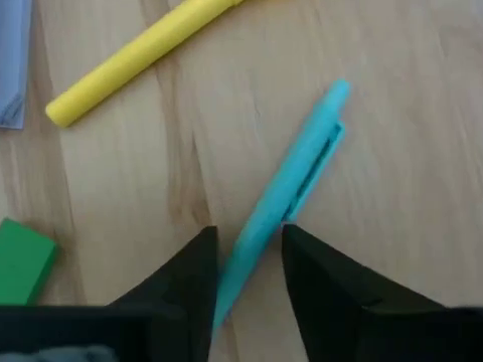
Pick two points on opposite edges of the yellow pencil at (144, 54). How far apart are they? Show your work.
Real size ≈ 1.0 cm
Endpoints: (133, 39), (151, 64)
Apparent size = √((151 - 133)² + (64 - 39)²) = 31 px
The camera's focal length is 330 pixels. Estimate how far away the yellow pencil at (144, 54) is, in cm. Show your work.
Depth = focal length · real size / apparent size = 330 · 1.0 / 31 = 10.6 cm
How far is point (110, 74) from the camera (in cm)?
11.0
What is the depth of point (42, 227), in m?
0.111
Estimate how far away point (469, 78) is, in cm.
11.1
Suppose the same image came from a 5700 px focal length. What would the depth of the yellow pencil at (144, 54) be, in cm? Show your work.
Depth = focal length · real size / apparent size = 5700 · 1.0 / 31 = 183.9 cm
